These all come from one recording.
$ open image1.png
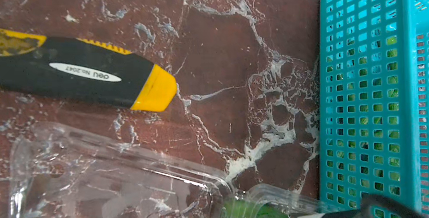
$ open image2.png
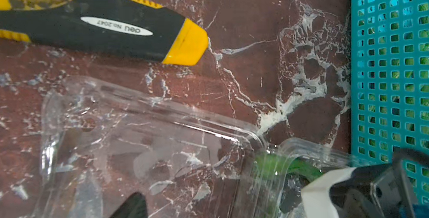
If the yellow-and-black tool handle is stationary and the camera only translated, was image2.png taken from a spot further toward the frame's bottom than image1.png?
yes
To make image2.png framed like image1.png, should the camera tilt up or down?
up
